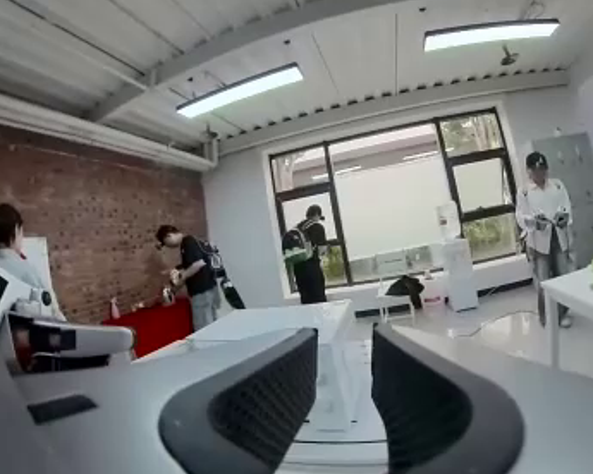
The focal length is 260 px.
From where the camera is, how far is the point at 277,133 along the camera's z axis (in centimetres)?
369.6

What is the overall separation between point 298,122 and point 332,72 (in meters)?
1.160

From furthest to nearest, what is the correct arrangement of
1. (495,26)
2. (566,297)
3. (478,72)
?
(478,72) > (495,26) > (566,297)

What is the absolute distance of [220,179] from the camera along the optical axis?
4244 millimetres

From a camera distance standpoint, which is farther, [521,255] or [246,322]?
[521,255]

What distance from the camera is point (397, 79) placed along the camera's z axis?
2.638 metres

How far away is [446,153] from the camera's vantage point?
3164mm

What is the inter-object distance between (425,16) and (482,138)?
7.196ft

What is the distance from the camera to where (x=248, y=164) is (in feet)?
13.276

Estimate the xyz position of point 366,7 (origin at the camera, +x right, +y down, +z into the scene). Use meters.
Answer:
(0.416, -1.560, 1.319)

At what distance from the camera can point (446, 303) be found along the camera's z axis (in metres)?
2.898

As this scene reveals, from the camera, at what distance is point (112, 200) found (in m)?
2.808

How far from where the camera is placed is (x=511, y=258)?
8.988ft

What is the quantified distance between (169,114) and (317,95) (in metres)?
1.870

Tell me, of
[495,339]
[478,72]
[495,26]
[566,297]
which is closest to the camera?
[566,297]

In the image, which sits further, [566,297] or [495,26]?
[495,26]

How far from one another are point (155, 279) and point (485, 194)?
4.643m

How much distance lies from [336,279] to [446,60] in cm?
331.1

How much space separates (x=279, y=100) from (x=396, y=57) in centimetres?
151.0

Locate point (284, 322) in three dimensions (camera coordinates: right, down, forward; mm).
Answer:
(-38, 245, 751)

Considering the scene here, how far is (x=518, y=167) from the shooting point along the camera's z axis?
104.54 inches

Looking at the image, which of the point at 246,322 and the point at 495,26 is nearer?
the point at 246,322

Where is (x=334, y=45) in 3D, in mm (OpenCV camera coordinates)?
(288, -1772, 2008)
